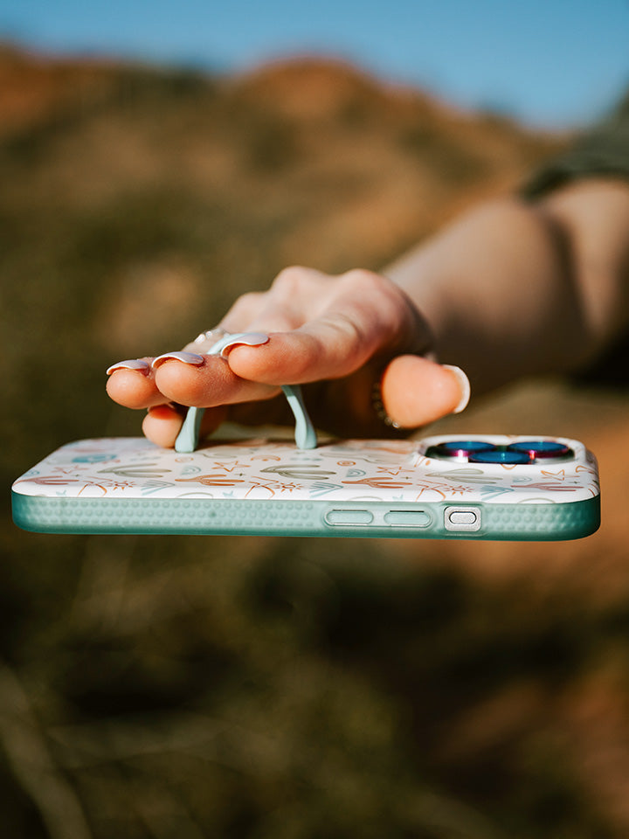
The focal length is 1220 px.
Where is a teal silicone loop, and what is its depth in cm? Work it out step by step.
Position in the image: (288, 390)
Endpoints: (190, 407), (306, 411)
Apparent span = √((306 − 190)² + (411 − 407)²) = 116 px
Actual span ≈ 3.2 cm
Distance from the camera = focal length × actual span ÷ apparent span = 1220 × 3.2 ÷ 116 = 33.7 cm
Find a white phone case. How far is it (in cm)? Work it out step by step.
Position in the image: (309, 492)
Endpoints: (12, 492), (597, 492)
Apparent span = 597 − 12 = 585 px
Actual span ≈ 14.8 cm
Distance from the camera = focal length × actual span ÷ apparent span = 1220 × 14.8 ÷ 585 = 30.9 cm
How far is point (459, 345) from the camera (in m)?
0.397
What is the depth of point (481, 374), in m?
0.412
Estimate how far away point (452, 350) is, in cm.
39.3
